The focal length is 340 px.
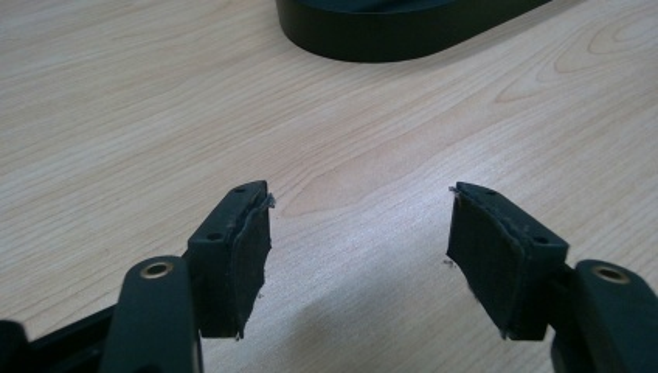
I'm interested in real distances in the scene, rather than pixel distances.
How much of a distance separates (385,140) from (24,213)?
0.179 metres

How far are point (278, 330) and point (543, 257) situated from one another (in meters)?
0.088

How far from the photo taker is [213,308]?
72 millimetres

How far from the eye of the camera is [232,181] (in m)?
0.162

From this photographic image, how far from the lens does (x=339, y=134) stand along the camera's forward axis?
0.576 ft

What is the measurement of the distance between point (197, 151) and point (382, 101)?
10.3 cm

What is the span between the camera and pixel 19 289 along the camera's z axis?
5.35 inches

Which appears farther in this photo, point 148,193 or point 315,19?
point 315,19

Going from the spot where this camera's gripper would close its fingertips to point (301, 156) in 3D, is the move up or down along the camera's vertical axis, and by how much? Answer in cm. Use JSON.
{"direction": "up", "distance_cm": 2.3}

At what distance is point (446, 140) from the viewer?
0.166m

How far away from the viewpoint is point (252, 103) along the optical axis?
0.647 ft

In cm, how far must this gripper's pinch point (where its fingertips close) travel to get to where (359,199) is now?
3.6

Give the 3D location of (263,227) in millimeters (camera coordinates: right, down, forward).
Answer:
(-18, 11, 92)

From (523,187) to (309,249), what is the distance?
9.6 cm

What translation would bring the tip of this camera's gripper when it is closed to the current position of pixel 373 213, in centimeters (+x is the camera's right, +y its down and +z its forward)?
(0.9, 0.4, 3.1)

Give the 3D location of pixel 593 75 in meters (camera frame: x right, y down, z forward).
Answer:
(0.147, -0.062, 0.186)

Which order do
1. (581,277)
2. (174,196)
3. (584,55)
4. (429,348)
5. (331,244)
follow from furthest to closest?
(584,55) > (174,196) > (331,244) > (429,348) > (581,277)

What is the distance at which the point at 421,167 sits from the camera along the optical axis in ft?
0.516

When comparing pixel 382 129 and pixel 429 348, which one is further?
pixel 382 129

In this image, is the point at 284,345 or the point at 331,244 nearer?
the point at 284,345

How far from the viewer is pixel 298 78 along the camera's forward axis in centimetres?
20.8

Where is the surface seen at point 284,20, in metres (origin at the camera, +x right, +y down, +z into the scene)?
(-0.030, -0.112, 0.227)

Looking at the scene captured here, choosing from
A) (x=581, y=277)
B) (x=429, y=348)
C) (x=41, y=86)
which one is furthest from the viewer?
(x=41, y=86)

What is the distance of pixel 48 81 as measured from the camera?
23.1 cm

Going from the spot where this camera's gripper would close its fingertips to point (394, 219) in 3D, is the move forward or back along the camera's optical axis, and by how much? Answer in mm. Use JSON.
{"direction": "forward", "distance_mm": 28}

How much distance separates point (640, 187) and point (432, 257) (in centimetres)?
9.5

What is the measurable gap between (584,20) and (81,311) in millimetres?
319
